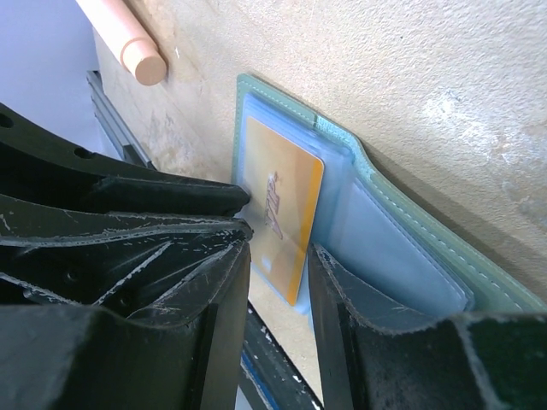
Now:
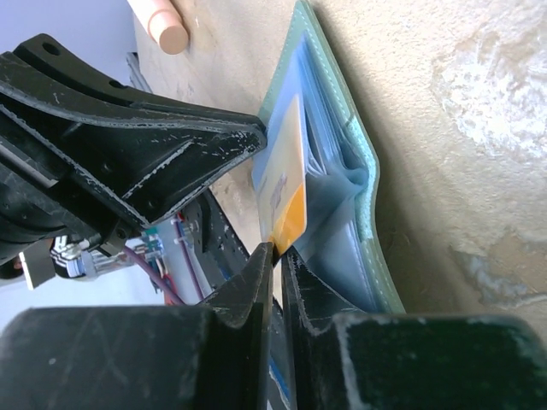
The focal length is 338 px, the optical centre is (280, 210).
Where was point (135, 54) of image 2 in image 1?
[96, 72]
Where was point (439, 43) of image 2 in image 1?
[497, 123]
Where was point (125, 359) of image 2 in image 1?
on the gripper
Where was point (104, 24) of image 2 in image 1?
[60, 41]
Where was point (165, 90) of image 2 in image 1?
[136, 116]
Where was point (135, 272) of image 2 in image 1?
hidden
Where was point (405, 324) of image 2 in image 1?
on the gripper
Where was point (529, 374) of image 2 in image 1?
on the gripper
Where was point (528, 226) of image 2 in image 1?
out of view
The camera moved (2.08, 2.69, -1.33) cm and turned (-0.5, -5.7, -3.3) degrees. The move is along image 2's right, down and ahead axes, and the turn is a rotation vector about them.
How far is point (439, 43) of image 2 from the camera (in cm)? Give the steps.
Match in image 1: (497, 123)
Lens distortion: small
Without the rotation = (497, 123) rotated by (0.5, 5.7, 3.3) degrees = (554, 128)
Shift in x = 554 - 439 = 115 px
Pixels from centre = 554 - 280 = 274 px
Depth = (focal length * move right - pixels from centre * move ahead) / shift = (338 * 2.08 - 274 * (-1.33)) / 115 = (703.04 - (-364.42)) / 115 = 1067.46 / 115 = 9.3 cm
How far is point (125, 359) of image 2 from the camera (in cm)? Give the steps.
Match in image 1: it moves with the camera, so can't triangulate
Estimated depth ~ 3.1 cm
